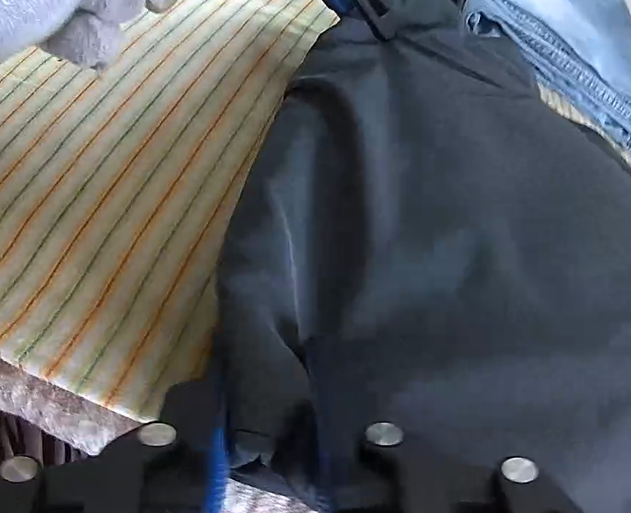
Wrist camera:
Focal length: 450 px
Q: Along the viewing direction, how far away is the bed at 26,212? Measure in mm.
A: Roughly 141 mm
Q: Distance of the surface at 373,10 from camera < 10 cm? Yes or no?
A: No
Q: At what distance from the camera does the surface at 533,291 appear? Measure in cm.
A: Roughly 16.3 cm
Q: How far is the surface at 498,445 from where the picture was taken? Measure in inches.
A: Roughly 5.3 in
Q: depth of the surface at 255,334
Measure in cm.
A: Roughly 11.8 cm
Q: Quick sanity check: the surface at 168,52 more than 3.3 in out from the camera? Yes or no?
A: Yes
